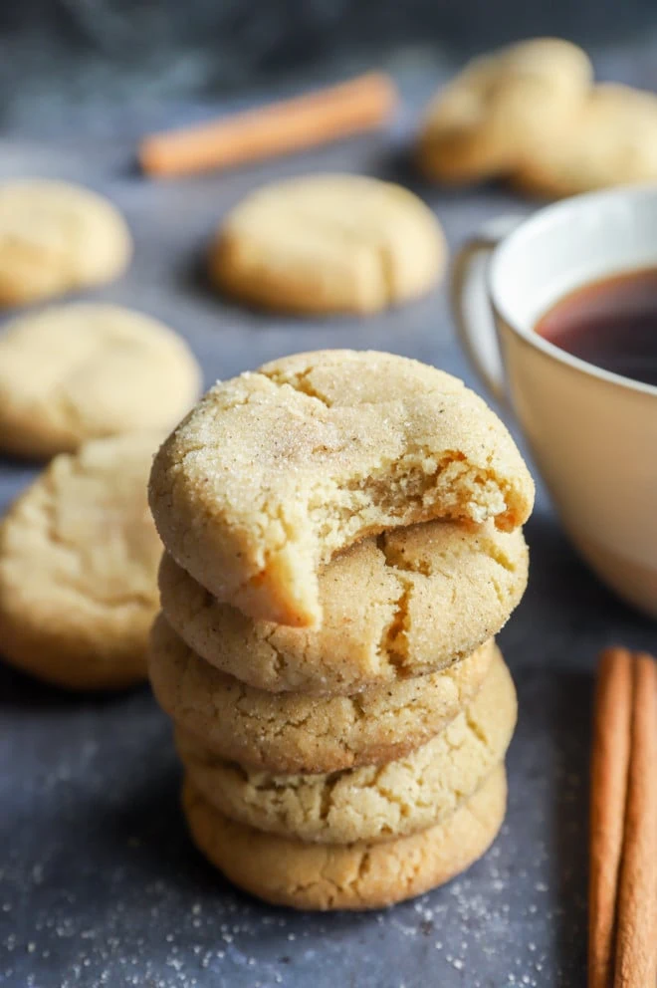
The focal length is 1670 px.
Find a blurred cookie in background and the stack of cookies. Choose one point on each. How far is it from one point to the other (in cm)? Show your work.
Blurred cookie in background: at (328, 246), depth ≈ 50.1 cm
Stack of cookies: at (337, 625), depth ≈ 26.9 cm
Offset in the image plane ≈ 9.5 cm
Depth offset = 50.1 - 26.9 = 23.2 cm
Total distance = √(offset in the image plane² + depth offset²) = √(9.5² + 23.2²) = 25.1 cm
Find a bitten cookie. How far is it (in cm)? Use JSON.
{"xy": [326, 473], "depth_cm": 26.7}
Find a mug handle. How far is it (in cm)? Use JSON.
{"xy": [478, 303], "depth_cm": 38.7}
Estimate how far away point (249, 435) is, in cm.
27.6
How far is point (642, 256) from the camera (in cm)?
36.6
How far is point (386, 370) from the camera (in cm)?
28.8
